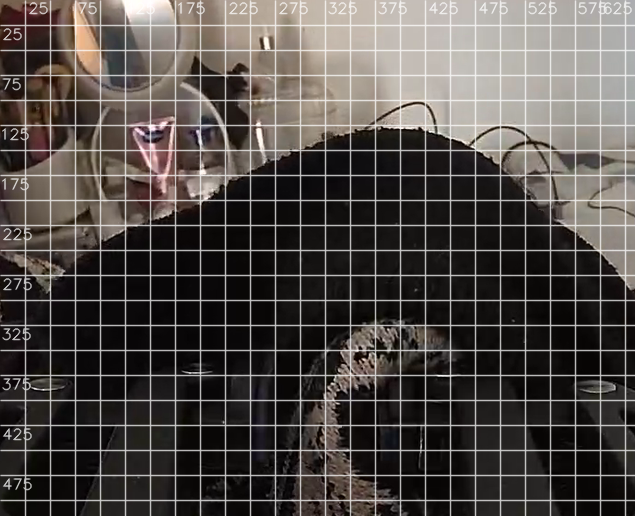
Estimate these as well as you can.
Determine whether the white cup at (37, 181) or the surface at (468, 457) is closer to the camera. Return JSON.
{"answer": "surface at (468, 457)"}
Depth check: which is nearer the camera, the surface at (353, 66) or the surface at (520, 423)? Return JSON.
{"answer": "surface at (520, 423)"}
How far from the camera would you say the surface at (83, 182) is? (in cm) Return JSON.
{"answer_cm": 101.1}
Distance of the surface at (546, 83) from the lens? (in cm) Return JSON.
{"answer_cm": 122.0}
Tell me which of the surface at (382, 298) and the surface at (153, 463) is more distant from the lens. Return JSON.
{"answer": "surface at (382, 298)"}
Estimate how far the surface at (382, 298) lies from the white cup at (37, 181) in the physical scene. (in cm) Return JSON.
{"answer_cm": 93.6}
